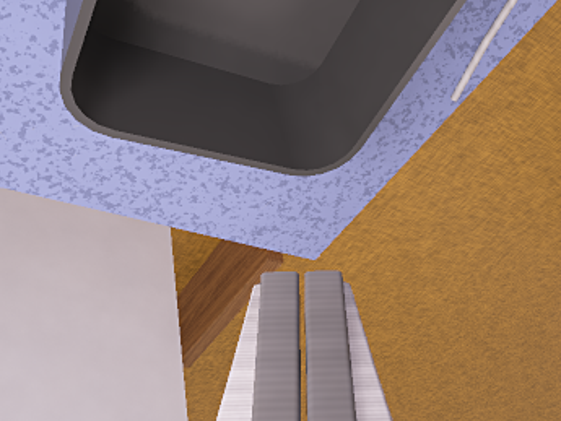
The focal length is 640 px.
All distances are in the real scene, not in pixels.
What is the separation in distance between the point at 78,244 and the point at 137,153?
0.375 metres

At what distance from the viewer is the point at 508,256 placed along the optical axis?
2.131 m

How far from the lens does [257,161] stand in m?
0.323

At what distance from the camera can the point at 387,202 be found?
179.3 centimetres

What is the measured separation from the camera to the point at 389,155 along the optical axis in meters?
0.449

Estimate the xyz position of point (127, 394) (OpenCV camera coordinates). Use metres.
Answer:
(-0.151, 0.182, 0.658)

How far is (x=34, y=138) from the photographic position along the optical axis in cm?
38.3

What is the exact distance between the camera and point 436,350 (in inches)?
100.56

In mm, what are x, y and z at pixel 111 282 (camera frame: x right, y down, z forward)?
(-189, 80, 736)

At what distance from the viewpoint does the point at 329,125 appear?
13.74 inches

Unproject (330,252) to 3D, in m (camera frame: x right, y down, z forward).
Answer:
(0.152, 0.126, 1.922)

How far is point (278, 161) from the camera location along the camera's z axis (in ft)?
1.084

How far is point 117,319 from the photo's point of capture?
0.709 meters
